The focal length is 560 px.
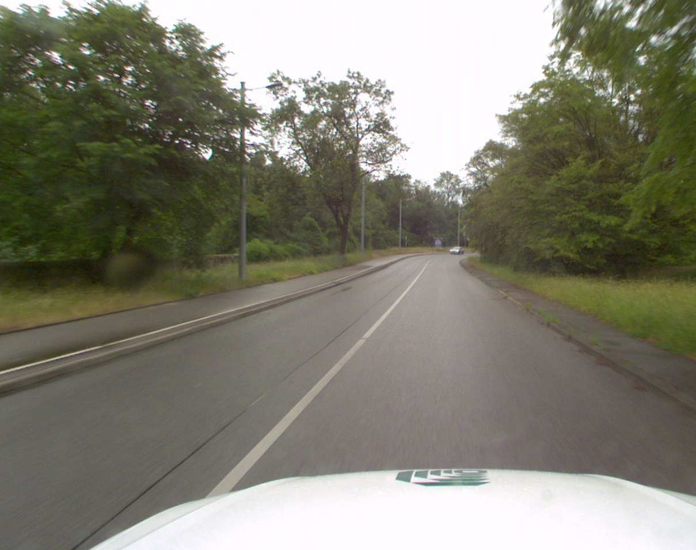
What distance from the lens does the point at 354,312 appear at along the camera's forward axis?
15709mm

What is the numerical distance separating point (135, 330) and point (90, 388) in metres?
4.82

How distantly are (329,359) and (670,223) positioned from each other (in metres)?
23.7

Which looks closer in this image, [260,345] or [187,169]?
[260,345]

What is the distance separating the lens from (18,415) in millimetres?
6112

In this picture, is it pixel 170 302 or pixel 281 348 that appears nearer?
pixel 281 348

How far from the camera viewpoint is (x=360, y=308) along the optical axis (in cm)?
1654

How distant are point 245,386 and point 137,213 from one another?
1412 centimetres

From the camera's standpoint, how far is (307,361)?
8.46 meters

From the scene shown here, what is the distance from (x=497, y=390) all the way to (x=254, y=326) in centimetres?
762

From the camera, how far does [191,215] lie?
23.6 meters

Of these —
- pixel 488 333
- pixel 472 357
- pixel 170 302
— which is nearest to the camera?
pixel 472 357

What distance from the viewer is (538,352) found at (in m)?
8.70

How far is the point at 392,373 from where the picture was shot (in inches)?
298

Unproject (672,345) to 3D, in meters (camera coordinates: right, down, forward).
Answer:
(5.27, 1.15, 8.38)

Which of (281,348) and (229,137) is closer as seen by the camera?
(281,348)

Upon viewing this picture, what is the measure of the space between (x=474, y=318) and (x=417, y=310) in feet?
7.22

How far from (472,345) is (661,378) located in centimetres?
386

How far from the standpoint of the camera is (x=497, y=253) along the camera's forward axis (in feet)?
183

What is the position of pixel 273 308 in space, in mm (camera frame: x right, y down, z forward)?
(-2016, 948, 16881)

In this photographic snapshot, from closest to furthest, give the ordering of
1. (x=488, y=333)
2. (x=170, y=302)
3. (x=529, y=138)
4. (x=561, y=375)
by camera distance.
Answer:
(x=561, y=375), (x=488, y=333), (x=170, y=302), (x=529, y=138)

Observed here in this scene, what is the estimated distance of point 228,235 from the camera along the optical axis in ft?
197

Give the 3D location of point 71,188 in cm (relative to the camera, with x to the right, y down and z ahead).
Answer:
(-771, -246, 1736)
